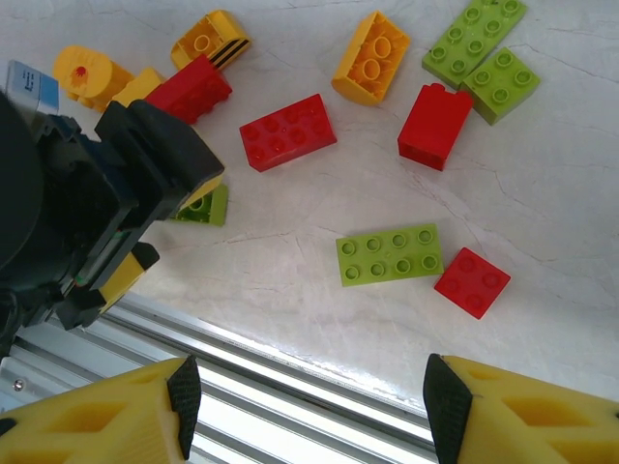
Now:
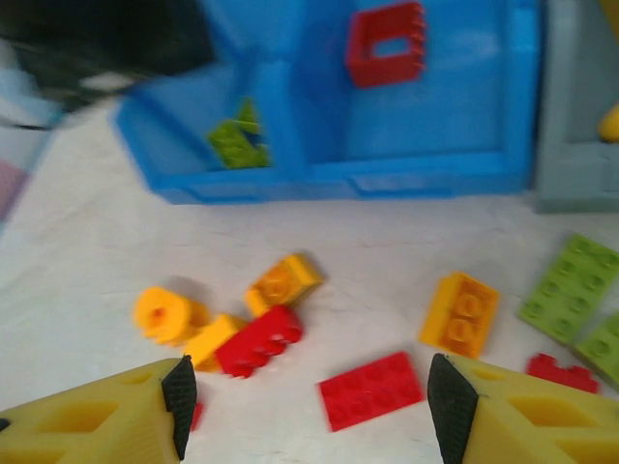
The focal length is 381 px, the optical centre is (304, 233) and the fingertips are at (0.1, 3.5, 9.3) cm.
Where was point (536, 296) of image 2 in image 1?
[441, 42]
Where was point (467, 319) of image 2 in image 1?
[378, 60]
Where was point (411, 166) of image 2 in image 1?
out of view
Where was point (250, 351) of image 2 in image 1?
[177, 99]
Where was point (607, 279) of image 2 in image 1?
[504, 25]
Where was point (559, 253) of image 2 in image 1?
[468, 3]
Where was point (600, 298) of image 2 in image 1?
[494, 41]
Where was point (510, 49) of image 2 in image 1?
out of view
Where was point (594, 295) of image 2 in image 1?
[489, 38]
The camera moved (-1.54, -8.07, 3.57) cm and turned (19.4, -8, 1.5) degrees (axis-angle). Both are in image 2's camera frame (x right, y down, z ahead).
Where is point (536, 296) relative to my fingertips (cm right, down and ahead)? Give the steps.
In image 1: (441, 42)
Lens distortion: small
Corrected for the turn = (441, 42) rotated by (-19.4, 8, -1.5) degrees = (483, 175)
Disparity in y = 175 − 296 = -121 px
Pixels from centre = 175 − 233 = -58 px
Depth = (focal length × move down − pixels from centre × move ahead) ÷ disparity = (381 × (-8.07) − (-58) × 3.57) ÷ (-121) = (-3074.67 − (-207.06)) ÷ (-121) = -2867.61 ÷ (-121) = 23.7 cm
Right of the camera = (x − centre x) × depth ÷ focal length = (536 − 304) × 23.7 ÷ 381 = 14.4 cm
Down from the camera = (y − centre y) × depth ÷ focal length = (296 − 233) × 23.7 ÷ 381 = 3.9 cm
From the fingertips = (right, down, depth) − fingertips = (14.4, 3.9, 23.7) − (0.1, 3.5, 9.3) = (14.3, 0.4, 14.4) cm
Between the fingers? no
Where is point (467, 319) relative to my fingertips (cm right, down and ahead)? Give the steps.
In image 1: (378, 60)
Lens distortion: small
Corrected for the turn = (378, 60) rotated by (-19.4, 8, -1.5) degrees = (423, 194)
Disparity in y = 194 − 319 = -125 px
Pixels from centre = 194 − 233 = -39 px
Depth = (focal length × move down − pixels from centre × move ahead) ÷ disparity = (381 × (-8.07) − (-39) × 3.57) ÷ (-125) = (-3074.67 − (-139.23)) ÷ (-125) = -2935.44 ÷ (-125) = 23.5 cm
Right of the camera = (x − centre x) × depth ÷ focal length = (467 − 304) × 23.5 ÷ 381 = 10.1 cm
Down from the camera = (y − centre y) × depth ÷ focal length = (319 − 233) × 23.5 ÷ 381 = 5.3 cm
From the fingertips = (right, down, depth) − fingertips = (10.1, 5.3, 23.5) − (0.1, 3.5, 9.3) = (10.0, 1.8, 14.2) cm
Between the fingers? no
